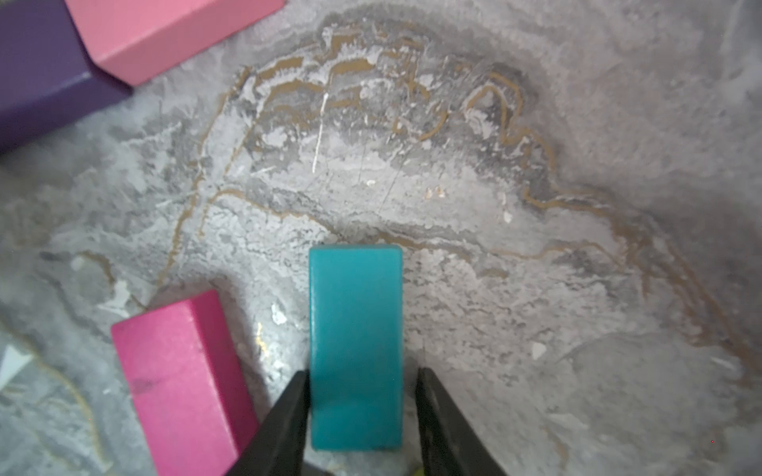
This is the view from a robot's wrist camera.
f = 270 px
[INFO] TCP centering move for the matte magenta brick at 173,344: Left: 6.1 cm, up: 2.1 cm.
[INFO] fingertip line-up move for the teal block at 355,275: Left: 0.4 cm, up: 4.2 cm.
